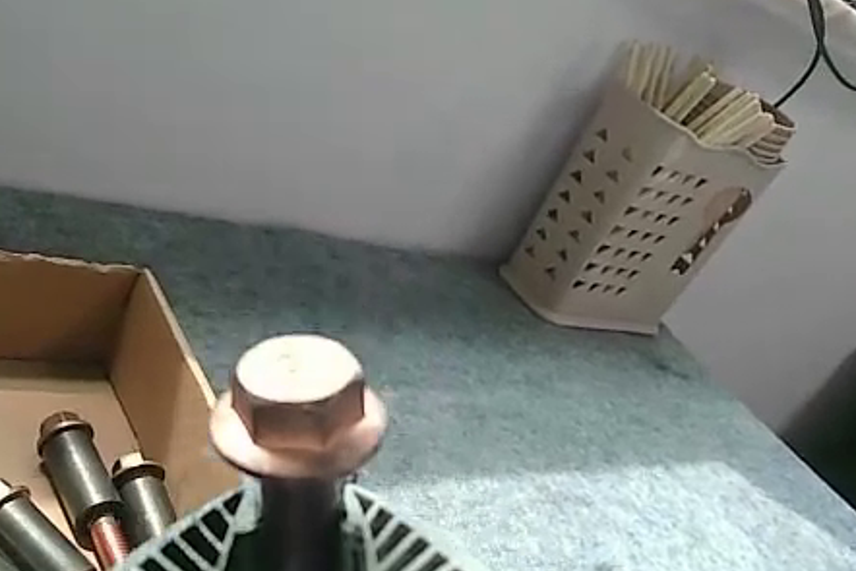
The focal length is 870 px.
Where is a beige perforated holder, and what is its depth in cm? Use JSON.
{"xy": [647, 196], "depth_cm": 53.8}
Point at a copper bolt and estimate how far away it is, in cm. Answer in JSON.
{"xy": [299, 415], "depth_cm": 10.5}
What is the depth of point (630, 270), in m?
0.590
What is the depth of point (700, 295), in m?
0.733
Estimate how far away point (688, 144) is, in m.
0.513
